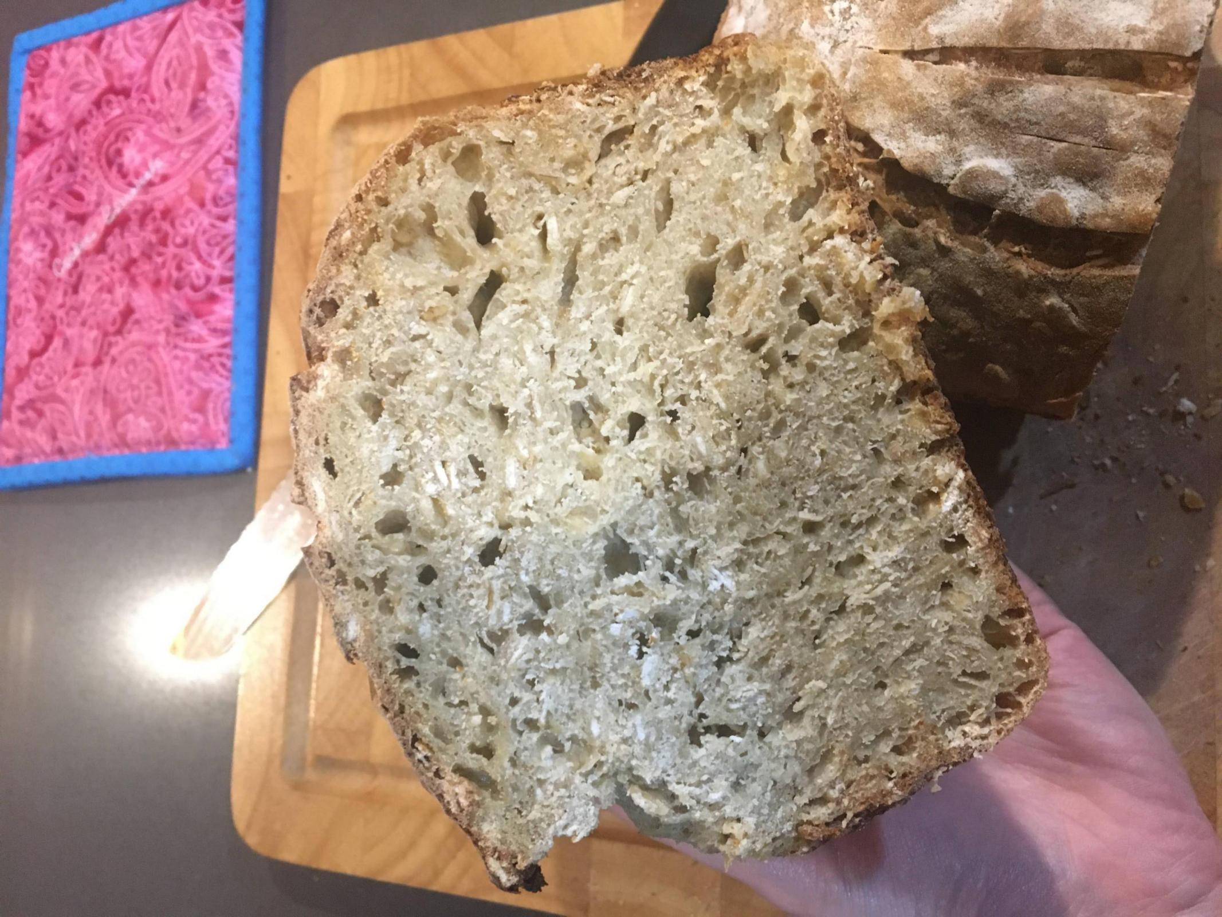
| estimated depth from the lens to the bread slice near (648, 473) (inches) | 6.5 |
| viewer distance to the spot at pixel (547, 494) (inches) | 6.5 |
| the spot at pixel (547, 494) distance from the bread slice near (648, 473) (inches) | 0.6 |
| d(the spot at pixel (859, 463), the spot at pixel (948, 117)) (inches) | 2.7 |
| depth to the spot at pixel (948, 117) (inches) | 7.3 |
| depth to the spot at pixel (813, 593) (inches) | 6.6 |
